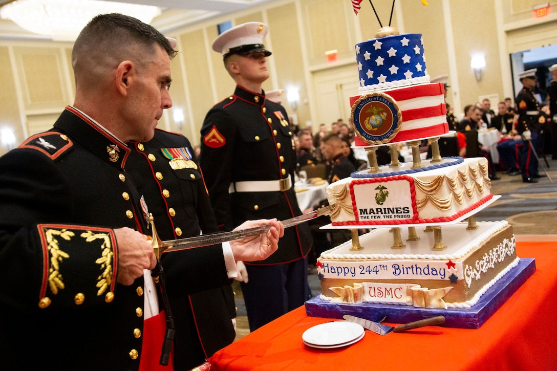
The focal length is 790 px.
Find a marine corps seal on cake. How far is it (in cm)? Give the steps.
Pixel: (376, 117)
Endpoints: (369, 92), (383, 143)
Size in the image = sqrt((383 - 369)^2 + (143 - 92)^2) = 53 px
True size ≈ 17.6 cm
Depth = focal length * true size / size in the image = 790 * 17.6 / 53 = 262.3 cm
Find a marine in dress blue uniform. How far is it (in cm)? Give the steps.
Pixel: (255, 180)
Endpoints: (231, 29), (278, 316)
Size in the image = sqrt((278 - 231)^2 + (316 - 29)^2) = 291 px
True size ≈ 132.1 cm
Depth = focal length * true size / size in the image = 790 * 132.1 / 291 = 358.6 cm
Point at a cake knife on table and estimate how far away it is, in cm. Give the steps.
Pixel: (391, 328)
Endpoints: (342, 318), (444, 321)
Size in the image = sqrt((444 - 342)^2 + (321 - 318)^2) = 102 px
True size ≈ 30.6 cm
Depth = focal length * true size / size in the image = 790 * 30.6 / 102 = 237.0 cm
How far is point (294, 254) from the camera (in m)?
3.499
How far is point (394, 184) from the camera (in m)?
2.550
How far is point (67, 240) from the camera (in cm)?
193.0
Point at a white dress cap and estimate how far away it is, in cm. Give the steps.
Pixel: (242, 39)
Endpoints: (213, 46), (266, 34)
Size in the image = sqrt((266 - 213)^2 + (46 - 34)^2) = 54 px
True size ≈ 25.5 cm
Depth = focal length * true size / size in the image = 790 * 25.5 / 54 = 373.1 cm
